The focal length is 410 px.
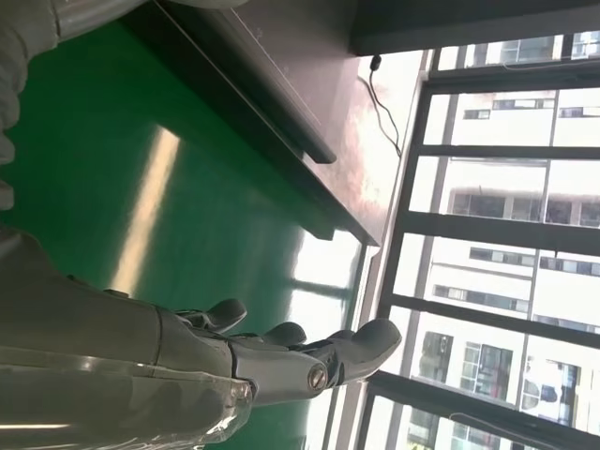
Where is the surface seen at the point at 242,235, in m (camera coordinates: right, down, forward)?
(-0.072, 0.014, 0.501)

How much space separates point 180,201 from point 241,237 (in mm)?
111

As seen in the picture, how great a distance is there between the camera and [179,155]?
1.308 ft

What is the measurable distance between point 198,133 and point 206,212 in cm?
8.5

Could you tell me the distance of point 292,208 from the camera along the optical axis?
593 mm

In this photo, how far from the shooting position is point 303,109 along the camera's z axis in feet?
1.36

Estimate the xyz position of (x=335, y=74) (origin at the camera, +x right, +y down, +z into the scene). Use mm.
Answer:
(41, -175, 472)

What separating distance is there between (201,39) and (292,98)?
10.4cm

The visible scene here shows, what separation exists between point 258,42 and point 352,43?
0.20 meters

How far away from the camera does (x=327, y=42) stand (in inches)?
17.52

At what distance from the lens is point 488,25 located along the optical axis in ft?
1.39

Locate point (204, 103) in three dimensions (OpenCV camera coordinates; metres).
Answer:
(-0.099, -0.127, 0.420)

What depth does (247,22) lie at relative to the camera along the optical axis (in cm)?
33.0

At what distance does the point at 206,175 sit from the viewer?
1.430ft

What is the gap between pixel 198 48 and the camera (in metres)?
0.34

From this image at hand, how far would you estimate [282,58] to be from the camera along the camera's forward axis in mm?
376

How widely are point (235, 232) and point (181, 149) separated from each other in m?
0.13
